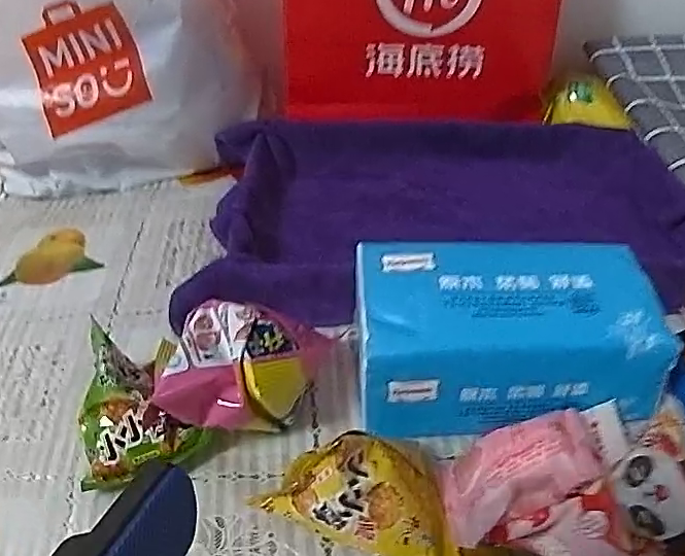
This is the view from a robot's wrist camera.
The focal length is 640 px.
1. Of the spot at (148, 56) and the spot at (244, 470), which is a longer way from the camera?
The spot at (148, 56).
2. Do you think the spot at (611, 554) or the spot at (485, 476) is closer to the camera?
The spot at (611, 554).
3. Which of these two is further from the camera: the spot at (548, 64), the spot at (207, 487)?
The spot at (548, 64).
